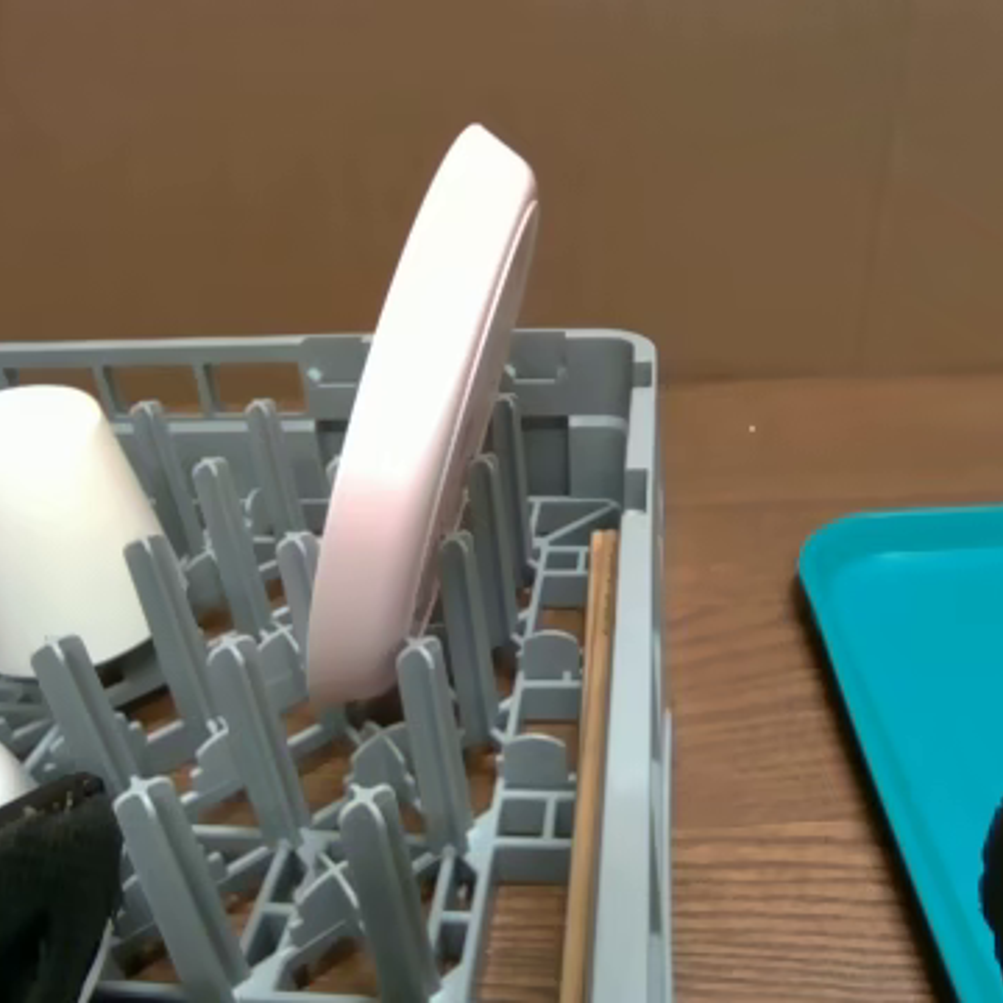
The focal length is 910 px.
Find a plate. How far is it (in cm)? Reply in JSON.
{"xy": [422, 419], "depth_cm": 21.0}
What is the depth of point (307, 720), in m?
0.341
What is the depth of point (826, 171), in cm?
54.2
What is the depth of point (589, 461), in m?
0.439
